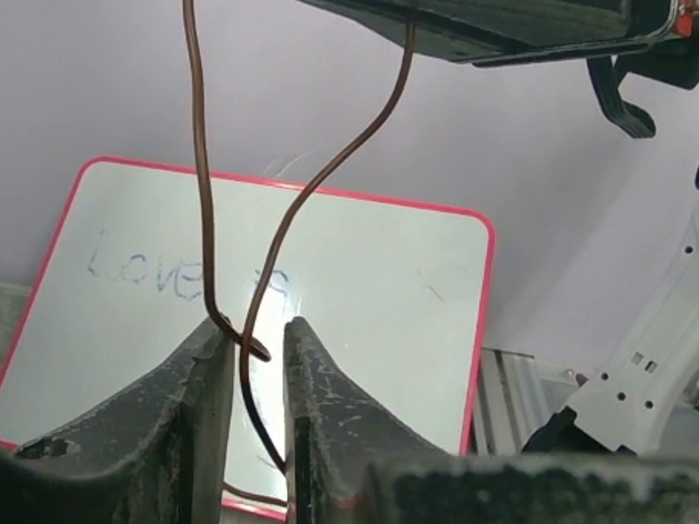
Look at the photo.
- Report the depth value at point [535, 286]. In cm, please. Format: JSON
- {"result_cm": 79.2}
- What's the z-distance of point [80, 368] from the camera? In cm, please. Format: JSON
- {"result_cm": 58.0}
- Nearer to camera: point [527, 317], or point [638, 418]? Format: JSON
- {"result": "point [638, 418]"}
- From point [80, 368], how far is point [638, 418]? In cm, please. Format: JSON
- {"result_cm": 45.6}
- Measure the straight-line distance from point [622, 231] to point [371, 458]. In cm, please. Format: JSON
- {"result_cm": 73.9}
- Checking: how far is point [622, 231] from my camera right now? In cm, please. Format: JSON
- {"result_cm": 75.0}
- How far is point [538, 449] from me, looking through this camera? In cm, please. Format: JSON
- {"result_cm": 52.3}
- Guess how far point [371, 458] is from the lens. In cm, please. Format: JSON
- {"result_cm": 7.4}
